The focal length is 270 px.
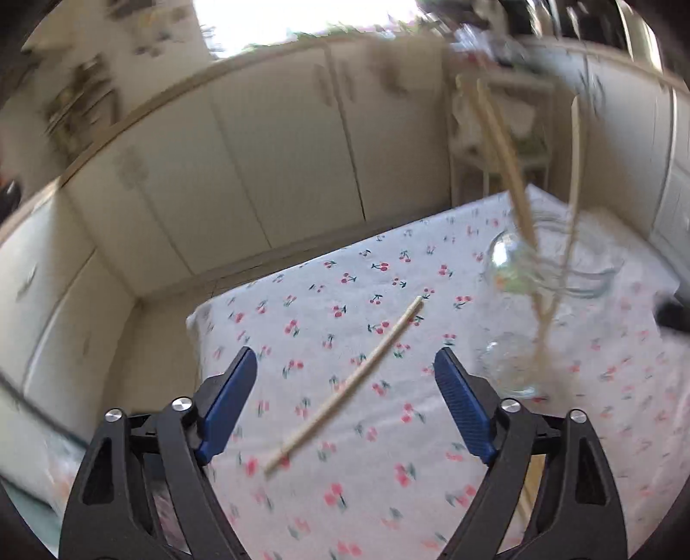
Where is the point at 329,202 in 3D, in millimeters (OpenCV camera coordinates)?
(-48, -277, 918)

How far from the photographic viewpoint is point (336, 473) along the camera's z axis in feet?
0.424

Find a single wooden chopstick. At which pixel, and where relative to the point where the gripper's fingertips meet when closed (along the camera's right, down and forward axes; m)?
[345,386], offset (0.002, 0.038, 0.043)

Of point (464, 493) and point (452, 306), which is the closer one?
point (464, 493)

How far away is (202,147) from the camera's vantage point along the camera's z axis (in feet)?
2.242

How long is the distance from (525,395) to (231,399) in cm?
17.3

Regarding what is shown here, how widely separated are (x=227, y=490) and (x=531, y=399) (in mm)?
211

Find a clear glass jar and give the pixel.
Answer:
(524,319)

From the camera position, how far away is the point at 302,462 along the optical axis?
0.137 m

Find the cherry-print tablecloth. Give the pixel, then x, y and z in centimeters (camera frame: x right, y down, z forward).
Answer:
(375,496), at (1.9, 12.4, 11.4)

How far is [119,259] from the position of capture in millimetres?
839

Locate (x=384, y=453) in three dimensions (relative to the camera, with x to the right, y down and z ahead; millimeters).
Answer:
(25, 104, 134)

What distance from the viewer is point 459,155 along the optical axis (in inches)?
29.63

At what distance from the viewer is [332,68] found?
1.977 feet

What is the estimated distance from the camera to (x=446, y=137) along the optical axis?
78.5 centimetres

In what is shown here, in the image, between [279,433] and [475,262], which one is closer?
[279,433]

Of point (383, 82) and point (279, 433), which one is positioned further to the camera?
point (383, 82)

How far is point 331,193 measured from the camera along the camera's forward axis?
895mm

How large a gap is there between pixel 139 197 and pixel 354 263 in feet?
2.995

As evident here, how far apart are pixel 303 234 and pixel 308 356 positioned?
0.832m
